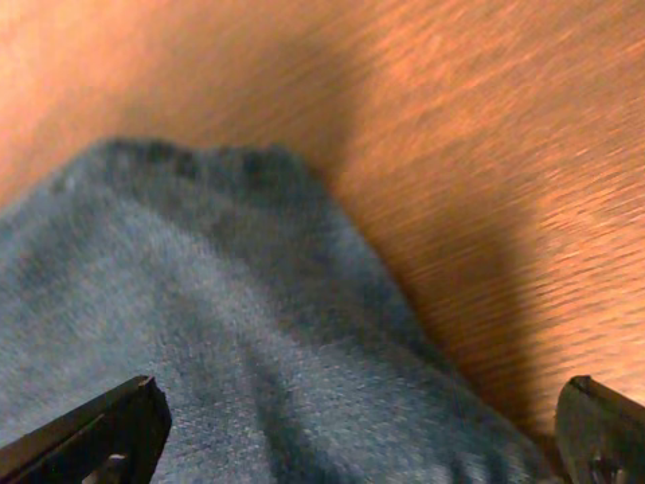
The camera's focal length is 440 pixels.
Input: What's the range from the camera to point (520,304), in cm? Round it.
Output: 13
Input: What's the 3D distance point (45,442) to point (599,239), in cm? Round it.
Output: 14
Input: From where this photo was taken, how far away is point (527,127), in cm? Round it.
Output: 13
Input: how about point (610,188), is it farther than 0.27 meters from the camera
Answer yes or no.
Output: no
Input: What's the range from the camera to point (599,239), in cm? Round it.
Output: 12
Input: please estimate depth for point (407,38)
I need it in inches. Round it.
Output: 6
